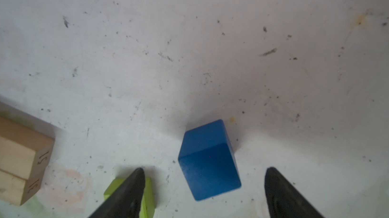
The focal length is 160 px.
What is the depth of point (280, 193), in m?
0.074
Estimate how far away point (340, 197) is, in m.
0.129
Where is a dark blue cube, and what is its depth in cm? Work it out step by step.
Location: (208, 162)
Edge pixels: (181, 169), (232, 152)
Size in the image = √((232 - 181)² + (169 - 152)²) = 54 px
Actual size ≈ 3.1 cm
Depth = focal length · actual size / size in the image = 160 · 3.1 / 54 = 9.2 cm
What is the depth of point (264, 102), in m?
0.113
